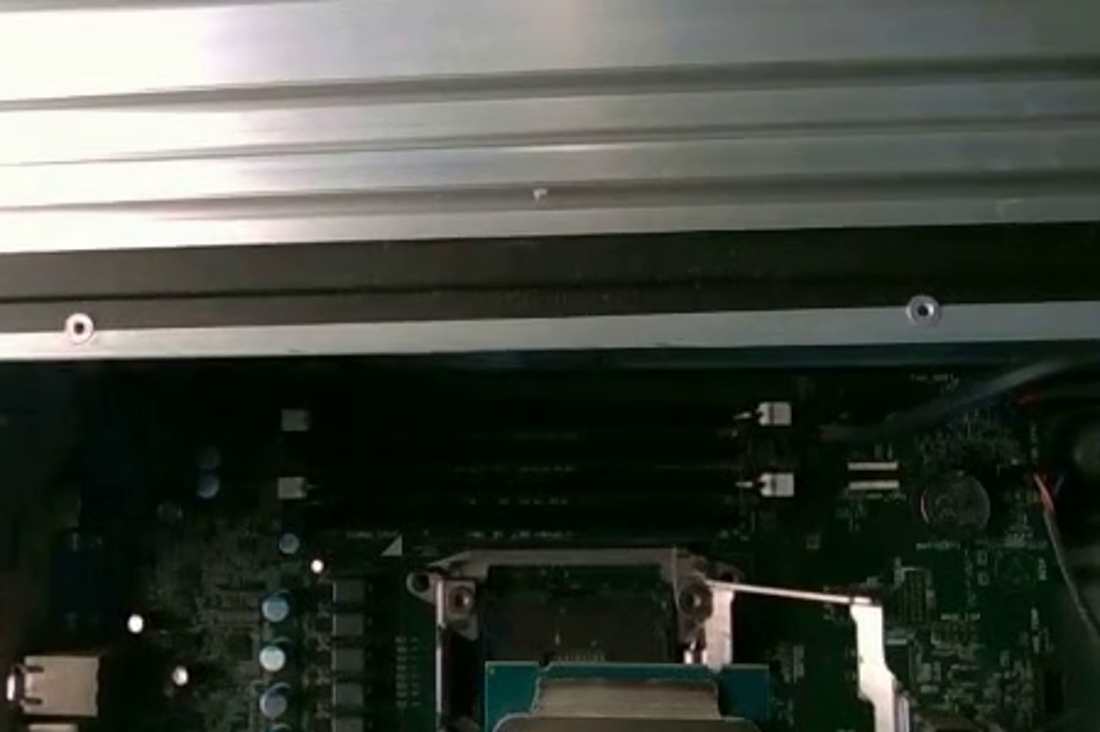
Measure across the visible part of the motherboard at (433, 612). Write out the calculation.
Real size ~ 30.2 cm
Edge pixels: (55, 592), (1051, 647)
Size in the image = sqrt((1051 - 55)**2 + (647 - 592)**2) = 998 px
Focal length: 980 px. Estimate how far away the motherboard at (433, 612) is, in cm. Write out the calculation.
Depth = focal length * real size / size in the image = 980 * 30.2 / 998 = 29.7 cm
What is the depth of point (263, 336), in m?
0.160
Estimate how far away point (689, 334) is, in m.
0.154
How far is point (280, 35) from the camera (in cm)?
34.5
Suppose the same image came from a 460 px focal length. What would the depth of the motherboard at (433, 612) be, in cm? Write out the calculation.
Depth = focal length * real size / size in the image = 460 * 30.2 / 998 = 13.9 cm
